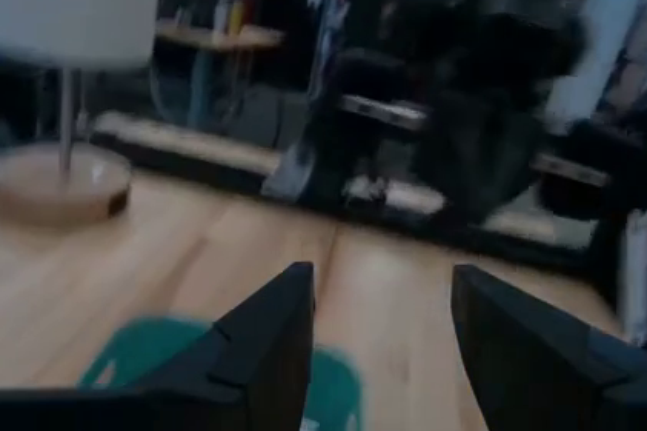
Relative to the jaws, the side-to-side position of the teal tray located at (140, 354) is 5.4 inches to the left.
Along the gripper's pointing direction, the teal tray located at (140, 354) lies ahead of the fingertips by 6.6 inches.
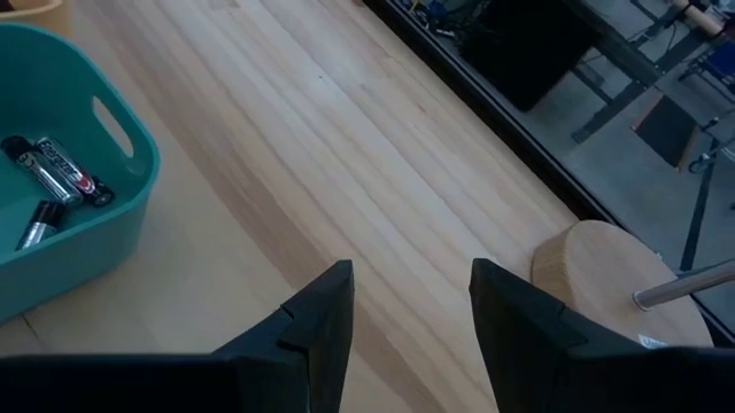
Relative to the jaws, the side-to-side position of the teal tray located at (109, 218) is 4.0 inches to the left.
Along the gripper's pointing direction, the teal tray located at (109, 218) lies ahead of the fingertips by 0.9 inches.
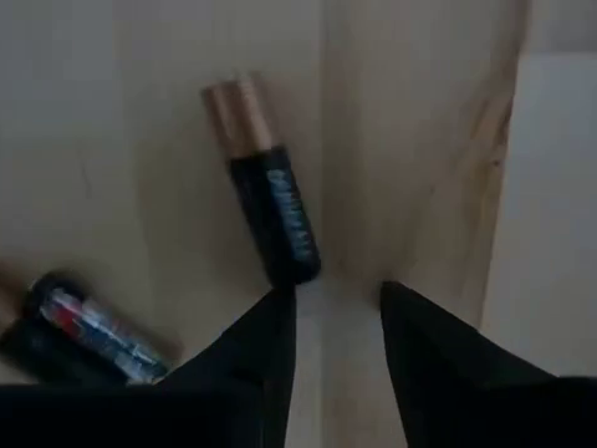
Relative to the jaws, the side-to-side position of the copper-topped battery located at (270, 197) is 0.6 inches to the left.
